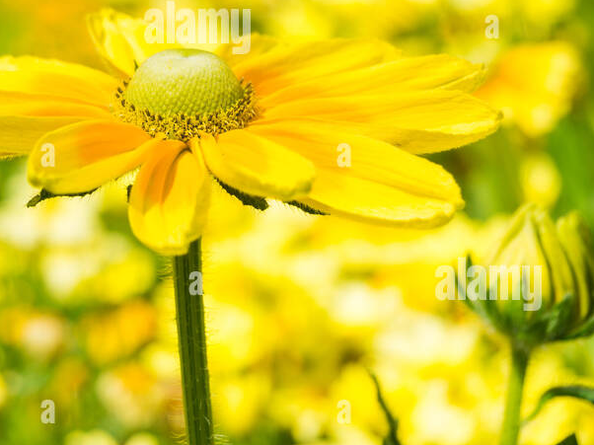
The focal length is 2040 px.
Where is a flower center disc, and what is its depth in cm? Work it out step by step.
Position in the image: (185, 95)
Edge pixels: (118, 92), (252, 98)
Apparent span = sqrt((252 - 118)**2 + (98 - 92)**2) = 134 px
Actual span ~ 2.1 cm
Depth = focal length * actual span / apparent span = 2040 * 2.1 / 134 = 32.0 cm
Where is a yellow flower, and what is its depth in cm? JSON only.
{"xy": [209, 126], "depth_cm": 32.7}
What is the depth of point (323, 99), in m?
0.339
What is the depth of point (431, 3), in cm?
64.7
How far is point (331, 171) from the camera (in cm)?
32.0
